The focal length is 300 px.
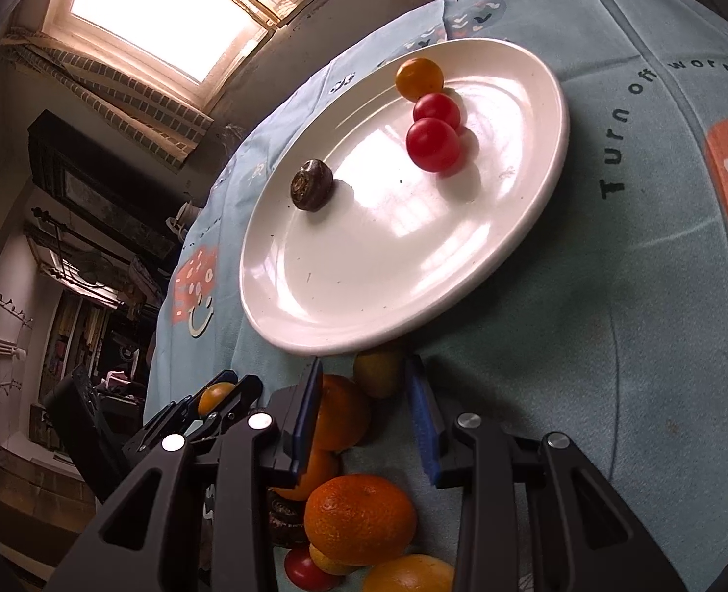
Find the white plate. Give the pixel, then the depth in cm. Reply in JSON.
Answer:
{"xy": [370, 272], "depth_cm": 16.8}

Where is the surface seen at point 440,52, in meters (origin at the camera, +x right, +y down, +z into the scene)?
(0.060, -0.190, 0.174)

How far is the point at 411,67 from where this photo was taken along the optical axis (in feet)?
0.560

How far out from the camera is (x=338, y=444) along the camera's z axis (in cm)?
12.2

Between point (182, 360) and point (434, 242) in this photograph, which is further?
point (182, 360)

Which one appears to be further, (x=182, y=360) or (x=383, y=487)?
(x=182, y=360)

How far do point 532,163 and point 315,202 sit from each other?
0.538ft

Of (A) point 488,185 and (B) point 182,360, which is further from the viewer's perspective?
(B) point 182,360

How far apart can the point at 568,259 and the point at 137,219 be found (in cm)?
181.4

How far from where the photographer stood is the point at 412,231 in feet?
0.523

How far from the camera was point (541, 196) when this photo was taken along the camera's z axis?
84mm

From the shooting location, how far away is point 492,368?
10.8 centimetres

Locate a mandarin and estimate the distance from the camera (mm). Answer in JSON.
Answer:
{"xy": [361, 517], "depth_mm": 86}

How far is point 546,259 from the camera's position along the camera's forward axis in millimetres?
106

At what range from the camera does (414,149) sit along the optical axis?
14.6cm

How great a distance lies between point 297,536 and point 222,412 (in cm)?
9.7

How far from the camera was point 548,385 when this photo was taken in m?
0.090

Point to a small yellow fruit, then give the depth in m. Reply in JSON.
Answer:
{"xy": [378, 375], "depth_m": 0.126}

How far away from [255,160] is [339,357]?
0.415 metres

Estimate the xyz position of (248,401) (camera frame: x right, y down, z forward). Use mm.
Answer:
(-82, 75, 193)
